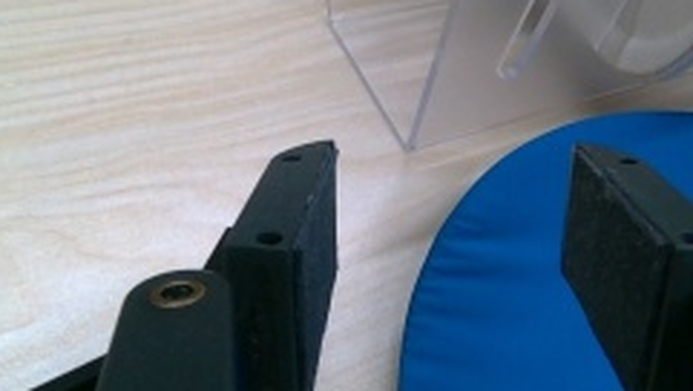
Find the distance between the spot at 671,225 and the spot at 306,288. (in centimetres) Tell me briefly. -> I get 4.9 centimeters.
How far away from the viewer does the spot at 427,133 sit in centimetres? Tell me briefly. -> It's roughly 19.2 centimeters from the lens.
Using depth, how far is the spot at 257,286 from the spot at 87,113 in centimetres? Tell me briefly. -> That's roughly 13.0 centimeters.
